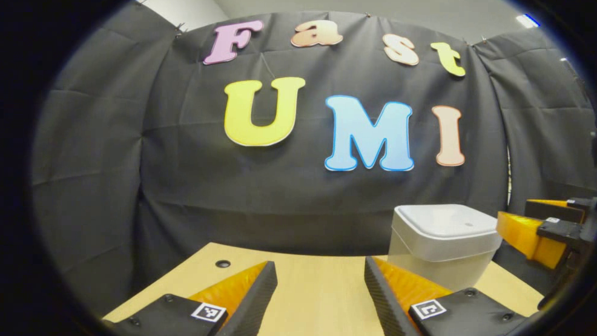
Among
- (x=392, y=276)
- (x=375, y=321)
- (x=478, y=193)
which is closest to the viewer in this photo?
(x=392, y=276)

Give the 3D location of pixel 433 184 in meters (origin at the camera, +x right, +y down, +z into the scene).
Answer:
(0.575, 0.071, 0.684)

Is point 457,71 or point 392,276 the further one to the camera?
point 457,71

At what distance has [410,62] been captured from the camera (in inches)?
27.06

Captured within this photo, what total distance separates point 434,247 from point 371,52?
91.6cm

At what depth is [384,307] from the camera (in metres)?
0.08

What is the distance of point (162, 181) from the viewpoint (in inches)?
33.76

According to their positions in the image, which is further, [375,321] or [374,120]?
[374,120]

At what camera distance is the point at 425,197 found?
2.243 feet

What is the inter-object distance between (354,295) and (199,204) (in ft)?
2.54

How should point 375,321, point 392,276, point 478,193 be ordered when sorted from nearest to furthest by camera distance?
point 392,276 < point 375,321 < point 478,193

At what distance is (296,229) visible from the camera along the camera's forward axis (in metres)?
0.75

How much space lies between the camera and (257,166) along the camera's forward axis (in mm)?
772

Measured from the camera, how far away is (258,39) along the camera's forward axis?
31.30 inches

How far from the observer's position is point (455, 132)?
0.66 m

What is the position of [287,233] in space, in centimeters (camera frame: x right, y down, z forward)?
(-4.9, 30.3, 75.3)

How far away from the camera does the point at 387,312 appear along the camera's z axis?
7.2 cm

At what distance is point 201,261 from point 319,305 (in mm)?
492

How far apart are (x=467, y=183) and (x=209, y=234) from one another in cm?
125.5

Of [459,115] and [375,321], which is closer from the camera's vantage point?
[375,321]

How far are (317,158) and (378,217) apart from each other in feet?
1.17

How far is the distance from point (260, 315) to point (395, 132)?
30.93 inches

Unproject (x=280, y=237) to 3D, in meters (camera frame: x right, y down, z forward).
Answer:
(-0.081, 0.327, 0.758)
